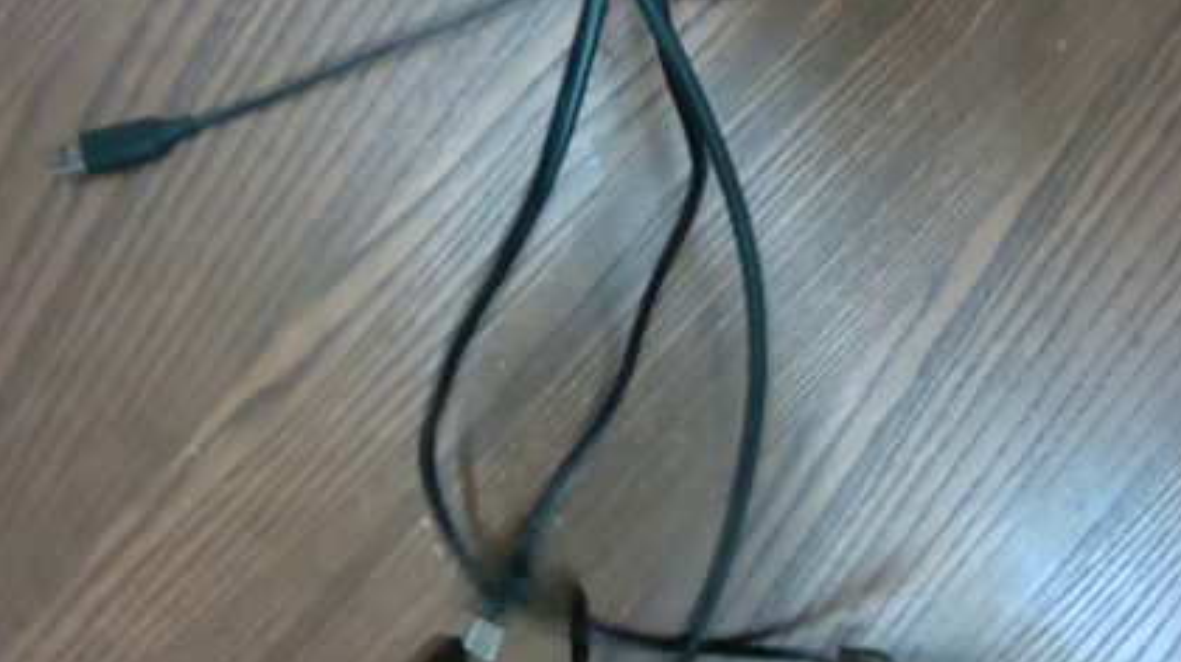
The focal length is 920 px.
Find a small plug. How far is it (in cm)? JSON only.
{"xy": [110, 150], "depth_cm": 31.8}
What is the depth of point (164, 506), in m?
0.334
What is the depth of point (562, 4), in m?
0.319
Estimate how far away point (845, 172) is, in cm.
32.8
